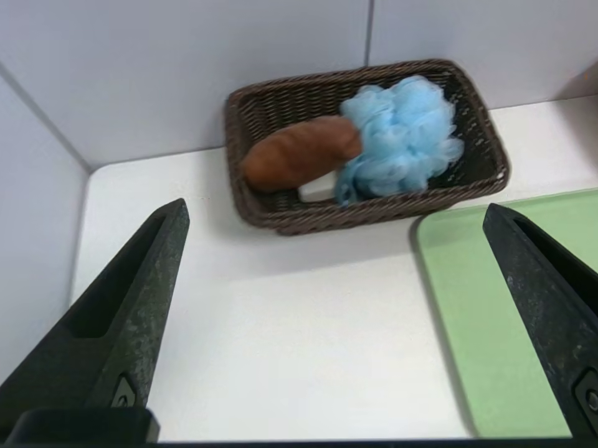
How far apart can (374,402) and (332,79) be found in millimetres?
372

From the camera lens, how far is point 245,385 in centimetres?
42.7

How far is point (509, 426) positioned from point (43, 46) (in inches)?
24.33

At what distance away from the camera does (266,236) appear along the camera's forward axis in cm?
51.7

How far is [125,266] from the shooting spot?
0.092 meters

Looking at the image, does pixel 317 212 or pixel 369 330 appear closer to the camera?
pixel 317 212

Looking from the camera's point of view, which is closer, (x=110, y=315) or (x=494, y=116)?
(x=110, y=315)

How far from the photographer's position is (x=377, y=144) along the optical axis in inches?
17.40

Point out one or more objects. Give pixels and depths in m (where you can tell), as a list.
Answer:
- light-blue bath pouf [401, 137]: 0.440 m
- dark brown basket [371, 214]
- brown rolled towel [299, 152]: 0.432 m

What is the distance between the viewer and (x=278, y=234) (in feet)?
1.695

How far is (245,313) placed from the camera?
0.467m

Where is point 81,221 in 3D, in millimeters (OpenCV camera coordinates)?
(-295, -4, 551)

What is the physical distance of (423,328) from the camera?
1.448ft

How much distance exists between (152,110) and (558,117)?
0.574m

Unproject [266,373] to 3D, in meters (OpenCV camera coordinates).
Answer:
(-0.034, 0.161, 0.432)

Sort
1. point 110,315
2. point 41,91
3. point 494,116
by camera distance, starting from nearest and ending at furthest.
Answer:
point 110,315 < point 41,91 < point 494,116

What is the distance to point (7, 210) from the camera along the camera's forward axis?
0.409 m

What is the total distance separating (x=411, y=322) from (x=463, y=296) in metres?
0.068
